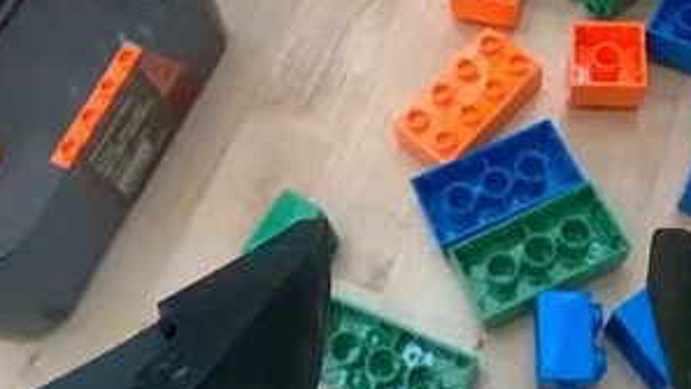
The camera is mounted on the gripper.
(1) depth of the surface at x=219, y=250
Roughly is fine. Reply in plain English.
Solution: As far as I can tell, the surface at x=219, y=250 is 35 cm from the camera.
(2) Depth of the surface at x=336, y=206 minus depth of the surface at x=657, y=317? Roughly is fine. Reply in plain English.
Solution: With the surface at x=657, y=317 set to zero depth, the surface at x=336, y=206 sits at 24 cm.
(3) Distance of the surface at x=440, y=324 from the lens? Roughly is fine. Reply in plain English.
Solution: In camera coordinates, the surface at x=440, y=324 has a depth of 31 cm.
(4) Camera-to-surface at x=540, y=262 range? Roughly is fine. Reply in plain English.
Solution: The depth of the surface at x=540, y=262 is 30 cm.
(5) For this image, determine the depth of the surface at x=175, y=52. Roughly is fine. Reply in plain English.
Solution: The surface at x=175, y=52 appears at a camera distance of 34 cm.
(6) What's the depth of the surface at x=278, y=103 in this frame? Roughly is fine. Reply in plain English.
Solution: Measured from the camera, the surface at x=278, y=103 is 37 cm away.
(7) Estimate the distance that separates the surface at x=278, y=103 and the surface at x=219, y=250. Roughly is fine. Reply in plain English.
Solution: The segment joining the surface at x=278, y=103 and the surface at x=219, y=250 has a length of 8 cm.
